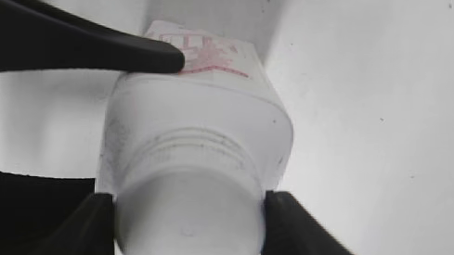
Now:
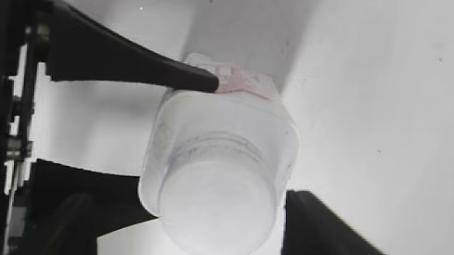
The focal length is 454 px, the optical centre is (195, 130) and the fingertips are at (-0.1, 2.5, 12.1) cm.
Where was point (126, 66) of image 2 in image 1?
[58, 48]
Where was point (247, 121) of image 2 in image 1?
[222, 110]
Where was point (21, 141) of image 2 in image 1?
out of view
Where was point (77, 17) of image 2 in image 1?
out of view
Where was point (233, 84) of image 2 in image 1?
[204, 60]
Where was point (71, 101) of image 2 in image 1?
[16, 89]
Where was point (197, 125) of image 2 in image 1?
[158, 120]
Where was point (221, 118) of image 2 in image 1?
[188, 109]
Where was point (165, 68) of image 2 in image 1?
[112, 46]
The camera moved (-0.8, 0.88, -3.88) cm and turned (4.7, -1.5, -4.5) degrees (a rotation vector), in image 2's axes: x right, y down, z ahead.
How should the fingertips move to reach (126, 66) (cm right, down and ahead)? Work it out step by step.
Same point in image 1: (58, 48)
Lens distortion: small
With the camera's turn undone = (58, 48) rotated by (-4.7, 1.5, 4.5) degrees = (78, 77)
Parallax in x = 78 - 126 = -48 px
Pixels from centre = 78 - 195 = -117 px
Depth = (focal length * move right - pixels from centre * move ahead) / parallax = (454 * (-0.8) - (-117) * (-3.88)) / (-48) = (-363.2 - 453.96) / (-48) = -817.16 / (-48) = 17.0 cm
Right of the camera = (x - centre x) * depth / focal length = (126 - 195) * 17.0 / 454 = -2.6 cm
Down from the camera = (y - centre y) * depth / focal length = (66 - 130) * 17.0 / 454 = -2.4 cm
From the fingertips = (right, down, depth) - fingertips = (-2.6, -2.4, 17.0) - (-0.1, 2.5, 12.1) = (-2.5, -4.9, 4.9) cm
Between the fingers? no
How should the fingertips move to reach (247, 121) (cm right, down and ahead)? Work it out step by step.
Same point in image 1: (222, 110)
Lens distortion: small
With the camera's turn undone = (222, 110) rotated by (-4.7, 1.5, 4.5) degrees = (234, 150)
Parallax in y = 150 - 121 = 29 px
Pixels from centre = 150 - 130 = 20 px
Depth = (focal length * move down - pixels from centre * move ahead) / parallax = (454 * 0.88 - 20 * (-3.88)) / 29 = (399.52 - (-77.6)) / 29 = 477.12 / 29 = 16.5 cm
Right of the camera = (x - centre x) * depth / focal length = (247 - 195) * 16.5 / 454 = 1.9 cm
Down from the camera = (y - centre y) * depth / focal length = (121 - 130) * 16.5 / 454 = -0.3 cm
From the fingertips = (right, down, depth) - fingertips = (1.9, -0.3, 16.5) - (-0.1, 2.5, 12.1) = (2.0, -2.8, 4.4) cm
Between the fingers? no
